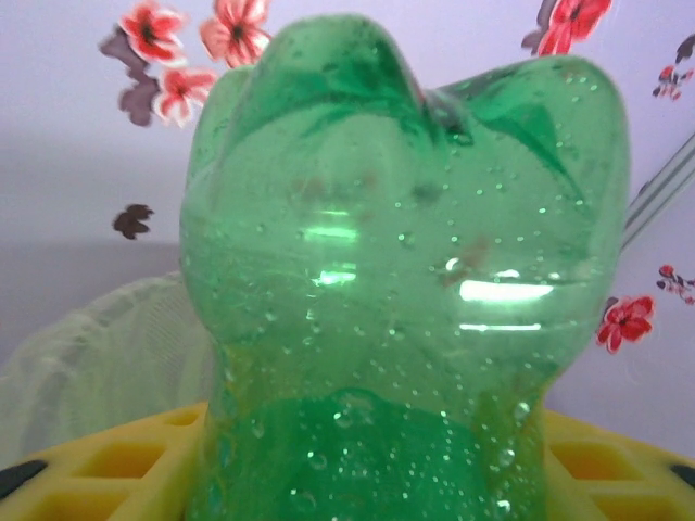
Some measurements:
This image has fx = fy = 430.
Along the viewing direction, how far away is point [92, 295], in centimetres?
About 44.5 centimetres

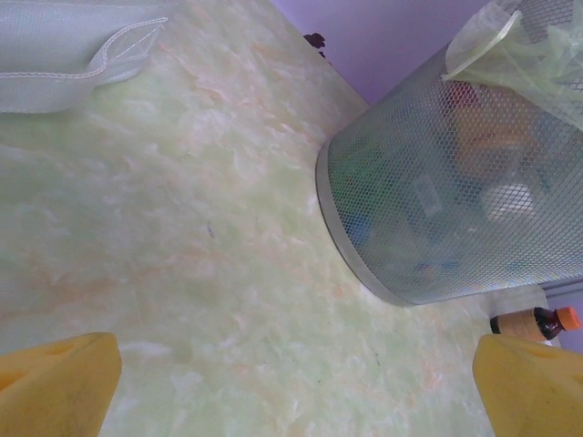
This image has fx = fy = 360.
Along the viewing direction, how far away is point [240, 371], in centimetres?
About 22.2 centimetres

